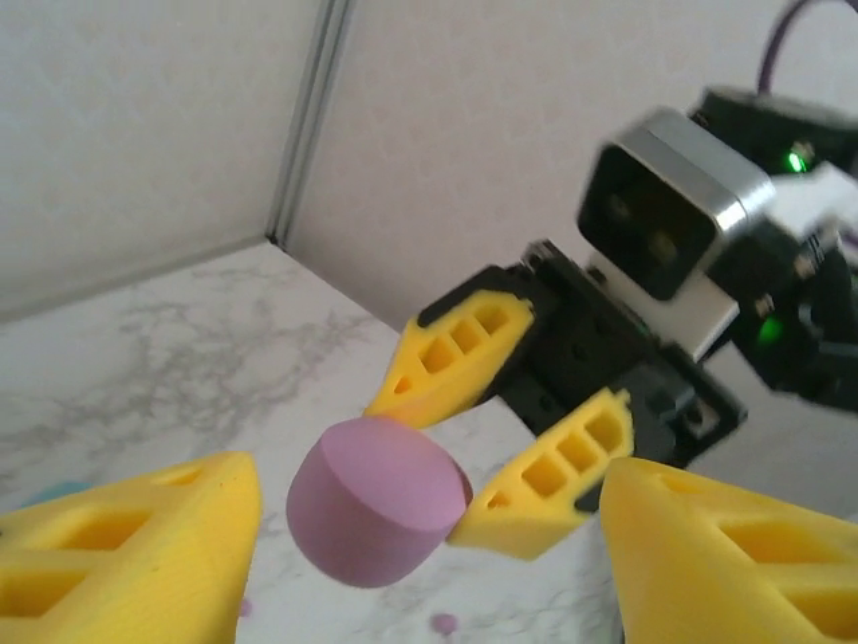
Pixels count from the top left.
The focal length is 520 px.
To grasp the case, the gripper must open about 4 centimetres.
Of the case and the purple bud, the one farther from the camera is the purple bud.
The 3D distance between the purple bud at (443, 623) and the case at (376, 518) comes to 44 centimetres.
